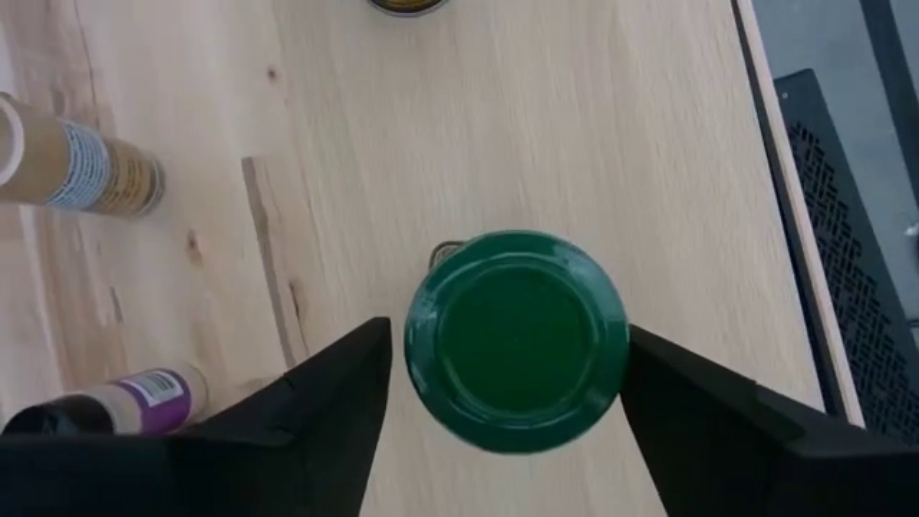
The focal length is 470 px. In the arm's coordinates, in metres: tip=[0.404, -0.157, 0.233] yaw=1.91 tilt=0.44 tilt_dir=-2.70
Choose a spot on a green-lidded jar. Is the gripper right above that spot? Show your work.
Green-lidded jar: at (519, 328)
Going straight down, the gripper lands at: (505, 342)
Offset right in the image ~ 0.002 m
Offset up in the image ~ 0.005 m
Image right, in the arm's axes = (cos(yaw), sin(yaw)) = (cos(1.91), sin(1.91)) = (-0.333, 0.943)
Image up, in the arm's axes = (-sin(yaw), cos(yaw)) = (-0.943, -0.333)
Move = offset right * image right + offset up * image up = 0.002 * (-0.333, 0.943) + 0.005 * (-0.943, -0.333) = (-0.005, 0.000) m
Goal = tip + move = (0.404, -0.157) + (-0.005, 0.000) = (0.399, -0.157) m
Distance to move = sqrt((-0.005)**2 + 0.000**2) = 0.005 m
Lined up (within 0.02 m)? 0.005 < 0.02, so yes
